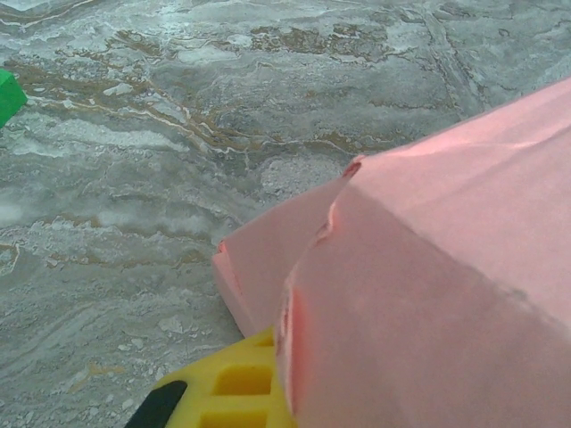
(1) Which is farther out, the point at [215, 279] or the paper box at [428, 294]? Reply in plain English.
Solution: From the camera's viewpoint, the farther of the point at [215, 279] and the paper box at [428, 294] is the point at [215, 279].
(2) Which is farther out, the point at [126, 268] or the point at [41, 61]? Reply in plain English.
Solution: From the camera's viewpoint, the farther of the point at [126, 268] and the point at [41, 61] is the point at [41, 61].
(3) Which is farther out, the point at [175, 169] or the point at [387, 61]? Reply in plain English.
Solution: From the camera's viewpoint, the farther of the point at [175, 169] and the point at [387, 61] is the point at [387, 61].
(4) Which is farther out, the point at [103, 26] or the point at [552, 74]? Reply in plain English.
Solution: From the camera's viewpoint, the farther of the point at [103, 26] and the point at [552, 74] is the point at [552, 74].
(5) The paper box at [428, 294] from the point at [215, 279], distance? Reply in plain English.
Solution: The segment joining the paper box at [428, 294] and the point at [215, 279] has a length of 12.9 cm.
(6) Let me check the distance from the point at [387, 61] to the point at [552, 74]. Reply in plain English.
Solution: A string stretched from the point at [387, 61] to the point at [552, 74] would measure 18.0 cm.
(7) need distance the point at [41, 61] to the point at [103, 26]
Reply in plain English.
Solution: The straight-line distance between the point at [41, 61] and the point at [103, 26] is 4.7 cm.
